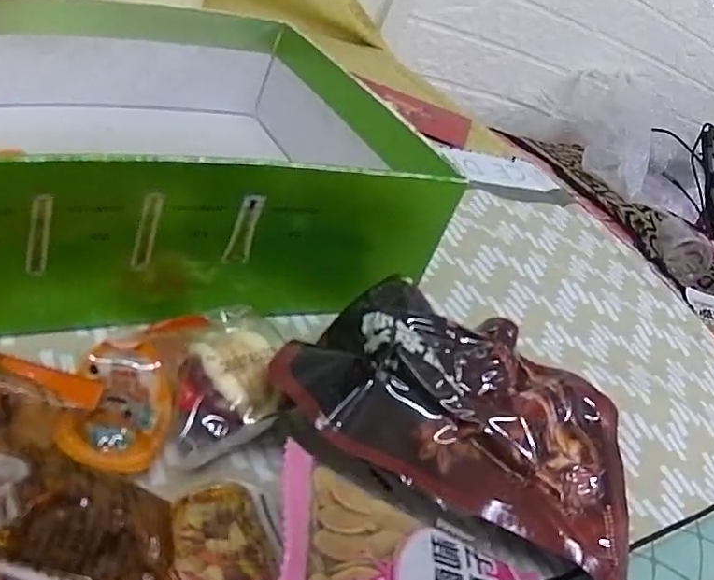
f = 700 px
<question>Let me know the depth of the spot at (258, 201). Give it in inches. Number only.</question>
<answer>9.5</answer>
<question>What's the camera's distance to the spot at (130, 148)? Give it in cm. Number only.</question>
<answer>36.5</answer>
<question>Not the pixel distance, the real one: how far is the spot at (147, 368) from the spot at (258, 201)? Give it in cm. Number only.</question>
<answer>7.0</answer>
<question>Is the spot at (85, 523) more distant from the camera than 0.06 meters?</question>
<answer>Yes</answer>
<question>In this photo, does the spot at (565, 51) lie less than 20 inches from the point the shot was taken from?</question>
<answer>No</answer>
